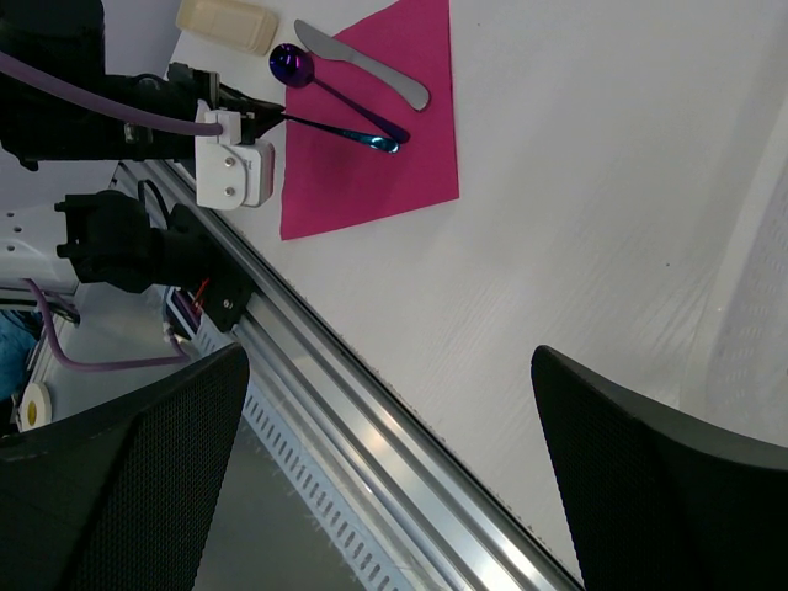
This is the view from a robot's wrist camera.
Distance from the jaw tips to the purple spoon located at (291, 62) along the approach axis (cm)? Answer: Roughly 40.9 cm.
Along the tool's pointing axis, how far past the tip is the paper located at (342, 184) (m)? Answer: Roughly 0.290 m.
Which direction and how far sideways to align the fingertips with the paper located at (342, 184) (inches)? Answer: 1.9 in to the left.
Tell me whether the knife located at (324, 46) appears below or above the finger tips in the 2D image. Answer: Above.
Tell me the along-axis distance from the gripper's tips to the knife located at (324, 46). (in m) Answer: Roughly 0.422 m.
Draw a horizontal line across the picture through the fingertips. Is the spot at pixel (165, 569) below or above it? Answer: Below.
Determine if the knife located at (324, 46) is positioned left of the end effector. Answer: Yes.
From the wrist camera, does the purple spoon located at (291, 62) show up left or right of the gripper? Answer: Left.
